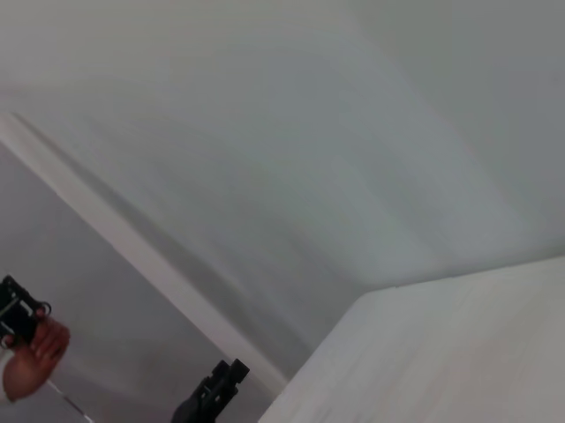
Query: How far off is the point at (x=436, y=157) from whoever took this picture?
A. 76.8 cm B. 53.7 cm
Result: B.
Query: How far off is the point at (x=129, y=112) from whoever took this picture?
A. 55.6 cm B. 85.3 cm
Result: B.
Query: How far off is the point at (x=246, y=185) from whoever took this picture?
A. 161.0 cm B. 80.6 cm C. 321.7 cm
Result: B.
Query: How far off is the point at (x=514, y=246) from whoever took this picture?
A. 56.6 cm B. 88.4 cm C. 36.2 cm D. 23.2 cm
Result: A.
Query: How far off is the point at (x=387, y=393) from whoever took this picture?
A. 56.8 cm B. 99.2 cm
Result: A.
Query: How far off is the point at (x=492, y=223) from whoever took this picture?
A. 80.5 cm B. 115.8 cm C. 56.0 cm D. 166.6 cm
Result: C.
